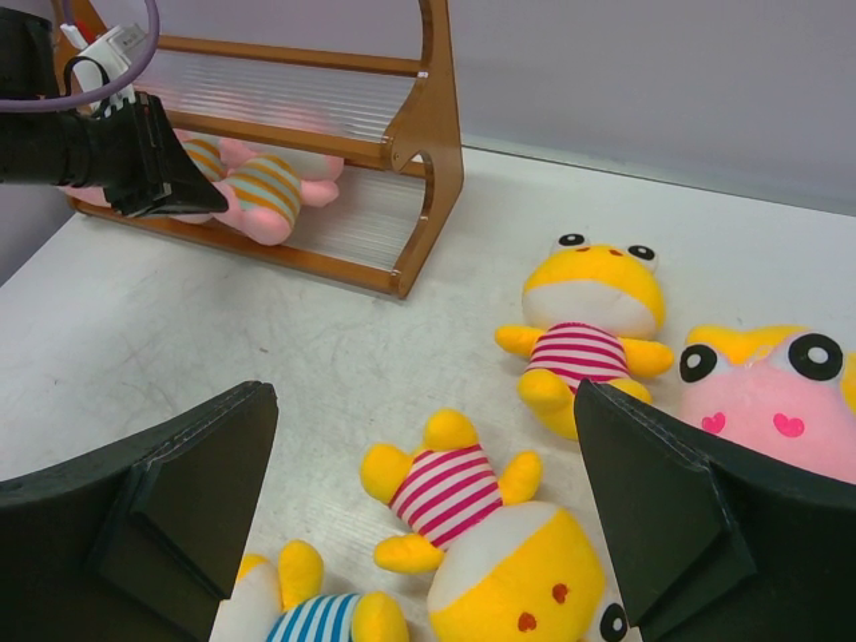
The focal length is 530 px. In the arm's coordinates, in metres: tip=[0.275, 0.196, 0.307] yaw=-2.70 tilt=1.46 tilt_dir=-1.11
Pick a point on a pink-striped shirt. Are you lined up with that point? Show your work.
Pink-striped shirt: pixel (447, 494)
Going straight down, the gripper lands at: (479, 546)
Gap right in the image ~ -0.021 m
Gap up in the image ~ 0.037 m
Image right, in the arm's axes = (cos(yaw), sin(yaw)) = (cos(-2.70), sin(-2.70)) = (-0.904, -0.427)
Image up, in the arm's axes = (-sin(yaw), cos(yaw)) = (0.427, -0.904)
Move = gap right * image right + gap up * image up = -0.021 * (-0.904, -0.427) + 0.037 * (0.427, -0.904) = (0.035, -0.024) m
Goal = tip + move = (0.275, 0.196) + (0.035, -0.024) = (0.310, 0.172) m
Length of the move = sqrt(0.035**2 + (-0.024)**2) = 0.042 m
Lined up (within 0.02 m)? 0.042 >= 0.02, so no
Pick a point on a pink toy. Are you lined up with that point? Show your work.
Pink toy: pixel (768, 388)
Going straight down, the gripper lands at: (479, 546)
Gap right in the image ~ 0.181 m
Gap up in the image ~ 0.071 m
Image right, in the arm's axes = (cos(yaw), sin(yaw)) = (cos(-2.70), sin(-2.70)) = (-0.904, -0.427)
Image up, in the arm's axes = (-sin(yaw), cos(yaw)) = (0.427, -0.904)
Move = gap right * image right + gap up * image up = 0.181 * (-0.904, -0.427) + 0.071 * (0.427, -0.904) = (-0.133, -0.141) m
Goal = tip + move = (0.275, 0.196) + (-0.133, -0.141) = (0.142, 0.055) m
Length of the move = sqrt((-0.133)**2 + (-0.141)**2) = 0.194 m
Lined up (within 0.02 m)? 0.194 >= 0.02, so no
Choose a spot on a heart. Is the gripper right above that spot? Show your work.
Heart: pixel (792, 427)
Going straight down, the gripper lands at: (479, 546)
Gap right in the image ~ 0.187 m
Gap up in the image ~ 0.047 m
Image right, in the arm's axes = (cos(yaw), sin(yaw)) = (cos(-2.70), sin(-2.70)) = (-0.904, -0.427)
Image up, in the arm's axes = (-sin(yaw), cos(yaw)) = (0.427, -0.904)
Move = gap right * image right + gap up * image up = 0.187 * (-0.904, -0.427) + 0.047 * (0.427, -0.904) = (-0.149, -0.122) m
Goal = tip + move = (0.275, 0.196) + (-0.149, -0.122) = (0.126, 0.074) m
Length of the move = sqrt((-0.149)**2 + (-0.122)**2) = 0.193 m
Lined up (within 0.02 m)? 0.193 >= 0.02, so no
